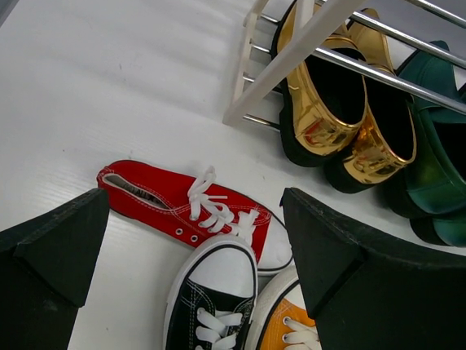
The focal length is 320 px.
If this photo were mirrored left-to-right, would the black sneaker then appear to the left of the orange shoe at (282, 325)? No
If the photo were rotated 90 degrees clockwise, would the black sneaker appear above or below the orange shoe at (282, 325)? Above
